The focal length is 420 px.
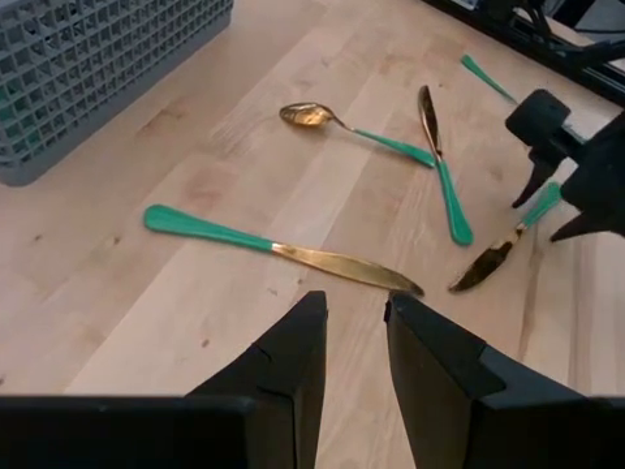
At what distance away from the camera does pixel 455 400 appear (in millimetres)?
66

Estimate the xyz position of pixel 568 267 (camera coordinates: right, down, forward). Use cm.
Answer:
(25.3, 3.3, 40.9)

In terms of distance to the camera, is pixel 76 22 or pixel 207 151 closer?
pixel 76 22

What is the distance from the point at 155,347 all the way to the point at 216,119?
219 millimetres

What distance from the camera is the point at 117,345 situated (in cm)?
26.4

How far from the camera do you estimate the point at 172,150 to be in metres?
0.363

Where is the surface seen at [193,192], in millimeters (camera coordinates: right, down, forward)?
(-96, -34, 345)

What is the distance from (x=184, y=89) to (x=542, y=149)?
0.333 metres

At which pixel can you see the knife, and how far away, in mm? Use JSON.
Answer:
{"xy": [280, 248], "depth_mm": 333}

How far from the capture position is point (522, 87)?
0.574 metres

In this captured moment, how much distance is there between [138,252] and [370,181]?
0.701 feet

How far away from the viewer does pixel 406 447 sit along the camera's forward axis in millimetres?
275

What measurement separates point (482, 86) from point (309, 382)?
1.878ft

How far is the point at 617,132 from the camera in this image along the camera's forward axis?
32.2 centimetres

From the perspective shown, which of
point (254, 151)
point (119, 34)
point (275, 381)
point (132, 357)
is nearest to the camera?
point (275, 381)

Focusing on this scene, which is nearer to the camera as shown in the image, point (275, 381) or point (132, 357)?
point (275, 381)

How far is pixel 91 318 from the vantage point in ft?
0.889

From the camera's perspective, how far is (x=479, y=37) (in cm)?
61.9
